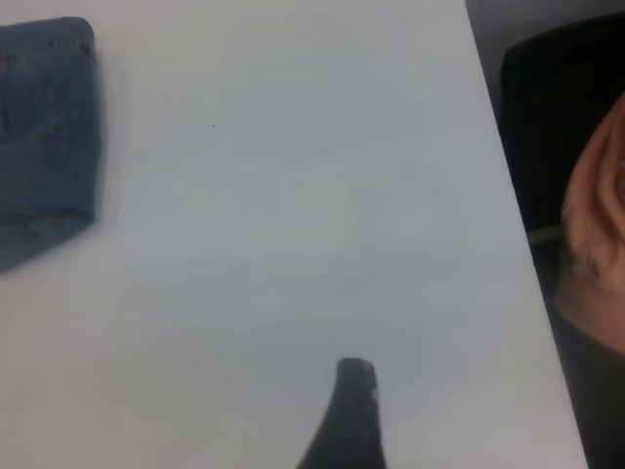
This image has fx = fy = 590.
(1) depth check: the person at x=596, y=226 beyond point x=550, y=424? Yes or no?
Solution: yes
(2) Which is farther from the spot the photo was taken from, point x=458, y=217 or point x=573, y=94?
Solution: point x=573, y=94
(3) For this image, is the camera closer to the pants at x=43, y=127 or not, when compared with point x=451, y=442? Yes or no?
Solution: no
